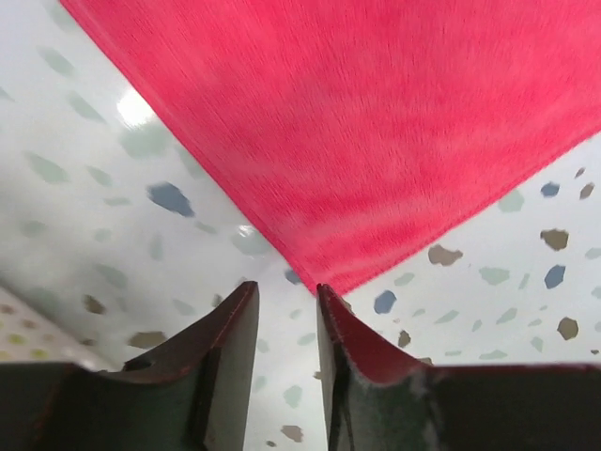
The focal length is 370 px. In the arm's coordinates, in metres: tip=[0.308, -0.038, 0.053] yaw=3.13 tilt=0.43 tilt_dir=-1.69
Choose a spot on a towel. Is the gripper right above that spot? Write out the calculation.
Towel: at (360, 126)
Where the gripper would land: (285, 247)
Gap right in the picture ≈ 0.032 m
Gap up in the picture ≈ 0.058 m
Picture right, in the arm's axes = (cos(yaw), sin(yaw)) = (cos(3.13), sin(3.13)) = (-1.000, 0.012)
Picture up, in the arm's axes = (-sin(yaw), cos(yaw)) = (-0.012, -1.000)
Move = gap right × picture right + gap up × picture up = 0.032 × (-1.000, 0.012) + 0.058 × (-0.012, -1.000) = (-0.033, -0.058) m
New position = tip + move = (0.308, -0.038) + (-0.033, -0.058) = (0.275, -0.096) m
Distance to move = √((-0.033)² + (-0.058)²) = 0.067 m
Lined up (within 0.02 m)? 0.067 ≥ 0.02, so no
